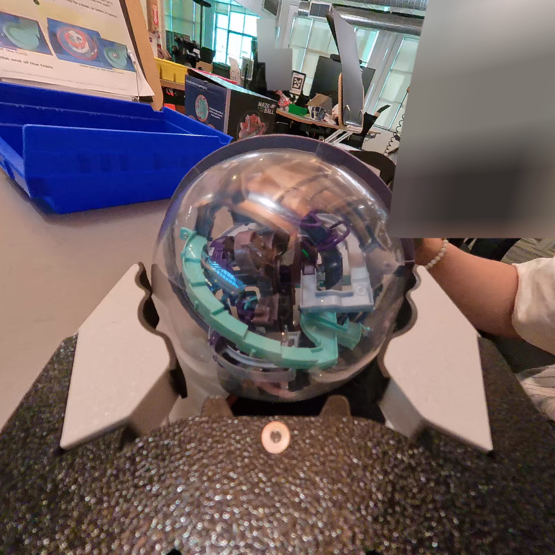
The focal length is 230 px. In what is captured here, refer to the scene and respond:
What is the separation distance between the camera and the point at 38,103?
0.359 meters

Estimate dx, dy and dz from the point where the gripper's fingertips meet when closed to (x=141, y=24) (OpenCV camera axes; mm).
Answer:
(-271, -490, 312)

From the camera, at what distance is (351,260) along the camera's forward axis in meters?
0.120

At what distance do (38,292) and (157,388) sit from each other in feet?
0.759

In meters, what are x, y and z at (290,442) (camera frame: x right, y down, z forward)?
(0.003, 0.036, 0.050)

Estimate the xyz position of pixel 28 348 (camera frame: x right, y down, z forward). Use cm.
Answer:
(-18.3, 5.2, 17.1)

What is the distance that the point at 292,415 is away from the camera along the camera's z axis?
18.0cm

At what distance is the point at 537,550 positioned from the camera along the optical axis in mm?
40

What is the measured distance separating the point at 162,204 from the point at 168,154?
7.7 cm

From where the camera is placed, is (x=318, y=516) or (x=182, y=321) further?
(x=182, y=321)

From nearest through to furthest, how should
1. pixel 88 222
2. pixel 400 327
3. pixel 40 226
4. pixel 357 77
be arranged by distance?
pixel 400 327, pixel 40 226, pixel 88 222, pixel 357 77

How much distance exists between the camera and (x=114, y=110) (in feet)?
1.420

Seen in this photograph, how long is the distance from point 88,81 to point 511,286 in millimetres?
737

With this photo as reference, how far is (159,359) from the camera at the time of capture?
0.071 m

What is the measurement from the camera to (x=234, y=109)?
0.546m

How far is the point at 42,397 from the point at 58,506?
0.029 meters

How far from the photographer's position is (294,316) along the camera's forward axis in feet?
0.379

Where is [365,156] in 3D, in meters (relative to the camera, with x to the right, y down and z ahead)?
(0.074, -0.102, 0.196)

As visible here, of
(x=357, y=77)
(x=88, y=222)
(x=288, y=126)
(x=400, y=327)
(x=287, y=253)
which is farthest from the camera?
(x=288, y=126)

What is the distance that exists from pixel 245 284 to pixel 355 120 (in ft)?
5.002

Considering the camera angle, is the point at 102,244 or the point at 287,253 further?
the point at 102,244

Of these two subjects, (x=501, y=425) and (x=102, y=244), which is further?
(x=102, y=244)

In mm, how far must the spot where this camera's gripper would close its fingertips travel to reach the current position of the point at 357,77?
1572

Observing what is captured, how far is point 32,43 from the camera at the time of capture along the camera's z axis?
355 mm

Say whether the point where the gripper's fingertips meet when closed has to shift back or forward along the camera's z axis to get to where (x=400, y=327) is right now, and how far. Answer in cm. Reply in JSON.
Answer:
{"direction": "back", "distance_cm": 5.5}

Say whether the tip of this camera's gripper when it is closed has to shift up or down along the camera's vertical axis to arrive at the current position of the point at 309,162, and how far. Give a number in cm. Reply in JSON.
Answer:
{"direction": "up", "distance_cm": 4.6}
